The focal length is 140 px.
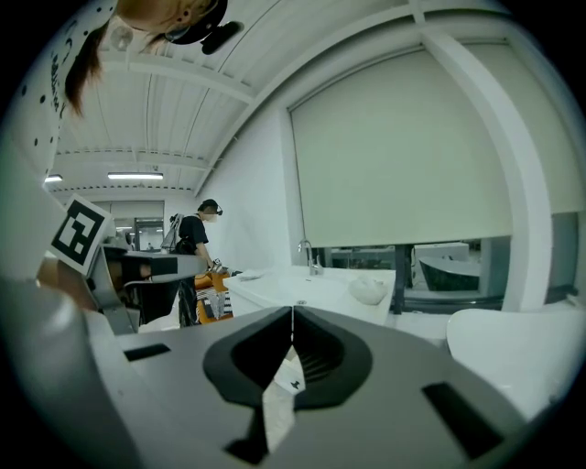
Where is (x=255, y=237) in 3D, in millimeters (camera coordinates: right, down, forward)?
(-433, 21, 1503)

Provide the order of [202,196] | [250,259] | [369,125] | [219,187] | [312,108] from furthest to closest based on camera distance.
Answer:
1. [202,196]
2. [219,187]
3. [250,259]
4. [312,108]
5. [369,125]

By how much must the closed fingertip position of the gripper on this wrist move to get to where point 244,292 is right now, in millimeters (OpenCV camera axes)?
(-265, 258, 591)

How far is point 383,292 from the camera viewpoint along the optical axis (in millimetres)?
443

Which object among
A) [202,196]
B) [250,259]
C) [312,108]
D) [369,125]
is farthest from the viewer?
[202,196]

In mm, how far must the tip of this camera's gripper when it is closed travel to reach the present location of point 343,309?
459

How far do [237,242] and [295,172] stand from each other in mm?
1195

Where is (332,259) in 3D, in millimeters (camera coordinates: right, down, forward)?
(496, 304, 1701)

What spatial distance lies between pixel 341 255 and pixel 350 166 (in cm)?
104.8

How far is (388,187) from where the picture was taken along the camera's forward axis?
0.759 m

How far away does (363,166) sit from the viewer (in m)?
0.858

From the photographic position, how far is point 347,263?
1.584m

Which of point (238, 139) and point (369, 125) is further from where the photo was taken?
point (238, 139)

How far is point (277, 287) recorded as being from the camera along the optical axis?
39.41 inches

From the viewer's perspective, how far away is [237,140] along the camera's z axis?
5.878ft

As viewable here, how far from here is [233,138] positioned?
187.4 centimetres

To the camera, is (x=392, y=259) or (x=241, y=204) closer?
(x=392, y=259)

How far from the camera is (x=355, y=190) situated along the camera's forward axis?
0.913 metres

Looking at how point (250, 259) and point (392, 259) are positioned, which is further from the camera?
point (250, 259)

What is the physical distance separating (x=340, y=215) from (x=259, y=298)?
79.5 centimetres

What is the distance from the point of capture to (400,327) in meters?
0.639

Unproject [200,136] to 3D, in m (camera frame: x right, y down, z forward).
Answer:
(-1.541, -1.628, 1.715)

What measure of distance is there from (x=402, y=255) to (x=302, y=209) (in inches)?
34.75

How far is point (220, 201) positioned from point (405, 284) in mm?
2736

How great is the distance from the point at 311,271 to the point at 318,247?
0.298m

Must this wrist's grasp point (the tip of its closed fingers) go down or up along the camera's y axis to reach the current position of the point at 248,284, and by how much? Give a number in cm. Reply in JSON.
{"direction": "down", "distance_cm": 29.3}

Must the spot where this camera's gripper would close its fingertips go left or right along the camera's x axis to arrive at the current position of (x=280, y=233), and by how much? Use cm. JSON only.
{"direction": "left", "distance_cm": 11.0}
